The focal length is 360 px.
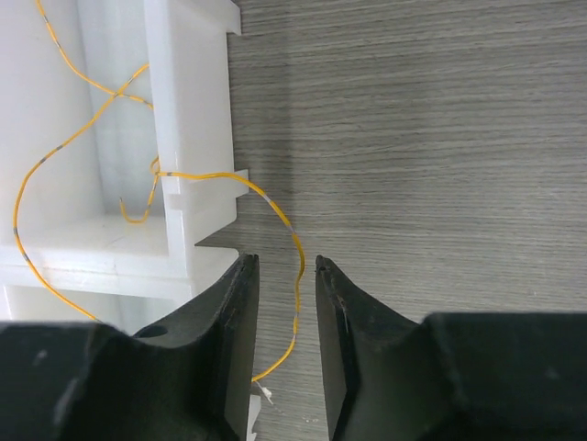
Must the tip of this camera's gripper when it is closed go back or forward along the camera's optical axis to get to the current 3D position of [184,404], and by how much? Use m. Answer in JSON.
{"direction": "back", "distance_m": 0.095}

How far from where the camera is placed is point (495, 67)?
0.178 m

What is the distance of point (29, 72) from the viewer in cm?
19.4

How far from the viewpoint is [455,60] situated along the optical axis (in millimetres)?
182

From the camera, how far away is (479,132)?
0.187 meters

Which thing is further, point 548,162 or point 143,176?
point 143,176

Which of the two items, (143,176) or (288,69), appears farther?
(143,176)

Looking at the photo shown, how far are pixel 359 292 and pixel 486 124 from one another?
0.135 m

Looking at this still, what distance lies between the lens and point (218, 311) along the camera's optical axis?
89 mm

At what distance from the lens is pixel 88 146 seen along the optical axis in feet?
0.771

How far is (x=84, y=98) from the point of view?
230 mm

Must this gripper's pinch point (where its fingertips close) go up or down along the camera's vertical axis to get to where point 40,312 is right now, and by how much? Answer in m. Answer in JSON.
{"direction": "down", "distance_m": 0.034}

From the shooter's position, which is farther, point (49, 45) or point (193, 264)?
point (49, 45)

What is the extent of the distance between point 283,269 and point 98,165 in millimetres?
145

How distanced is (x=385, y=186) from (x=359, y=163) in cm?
2.0

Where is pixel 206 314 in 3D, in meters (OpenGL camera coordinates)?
(-0.021, -0.022, -0.087)

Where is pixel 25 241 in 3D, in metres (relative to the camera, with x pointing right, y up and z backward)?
(-0.142, -0.010, -0.187)

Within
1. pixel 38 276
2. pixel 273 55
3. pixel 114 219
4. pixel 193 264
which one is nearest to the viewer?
pixel 193 264

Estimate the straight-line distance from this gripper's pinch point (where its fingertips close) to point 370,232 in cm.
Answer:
8.1

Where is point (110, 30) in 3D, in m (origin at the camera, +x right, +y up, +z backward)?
(-0.114, 0.119, -0.221)

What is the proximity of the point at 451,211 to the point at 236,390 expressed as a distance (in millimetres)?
161

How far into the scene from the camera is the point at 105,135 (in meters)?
0.238

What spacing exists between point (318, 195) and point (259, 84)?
0.073 meters

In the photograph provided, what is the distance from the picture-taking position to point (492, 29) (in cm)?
17.5

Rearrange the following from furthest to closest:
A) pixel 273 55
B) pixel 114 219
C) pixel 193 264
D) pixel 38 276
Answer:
pixel 114 219
pixel 273 55
pixel 38 276
pixel 193 264

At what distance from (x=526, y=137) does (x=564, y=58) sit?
3.8 centimetres

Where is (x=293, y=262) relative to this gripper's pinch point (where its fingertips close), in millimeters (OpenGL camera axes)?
(2, -7, -80)
